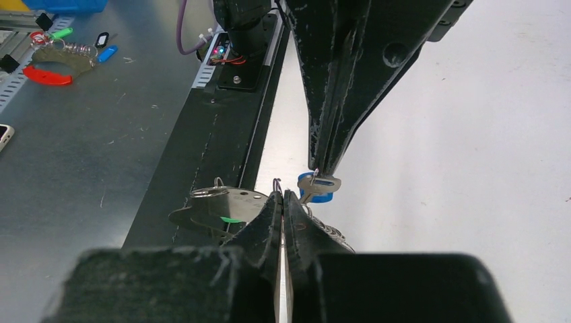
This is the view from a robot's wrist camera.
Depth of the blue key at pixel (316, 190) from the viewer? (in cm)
17.1 cm
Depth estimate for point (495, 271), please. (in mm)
336 mm
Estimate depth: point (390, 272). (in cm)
3.2 cm
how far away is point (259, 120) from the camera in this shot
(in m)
0.467 m
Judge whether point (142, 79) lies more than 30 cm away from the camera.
yep
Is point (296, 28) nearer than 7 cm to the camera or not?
nope
